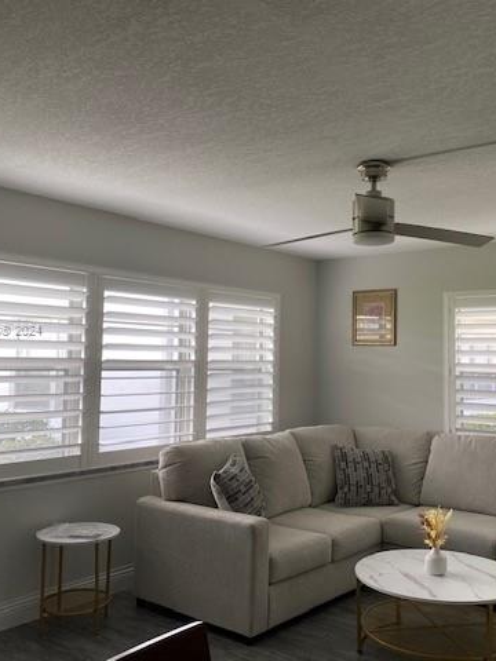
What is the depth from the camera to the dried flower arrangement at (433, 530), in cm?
331.6
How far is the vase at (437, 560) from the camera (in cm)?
327.3
